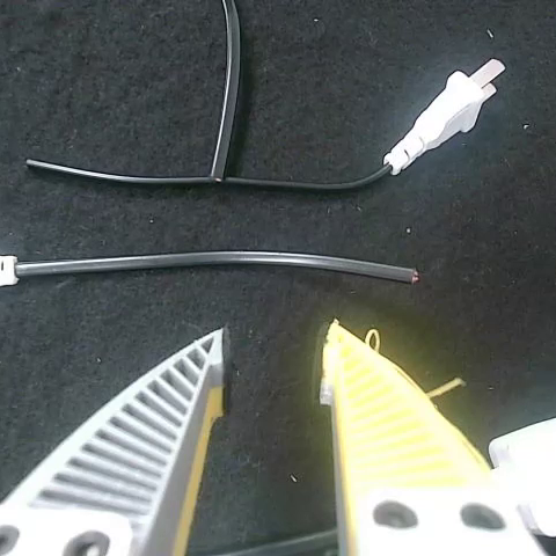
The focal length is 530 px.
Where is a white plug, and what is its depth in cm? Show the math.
Position in the image: (451, 115)
Edge pixels: (412, 162), (495, 60)
Size in the image = √((495 − 412)² + (162 − 60)²) = 132 px
True size ≈ 5.1 cm
Distance from the camera = focal length × true size / size in the image = 530 × 5.1 / 132 = 20.5 cm
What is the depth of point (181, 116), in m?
0.198
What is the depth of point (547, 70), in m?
0.221
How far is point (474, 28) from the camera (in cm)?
22.5
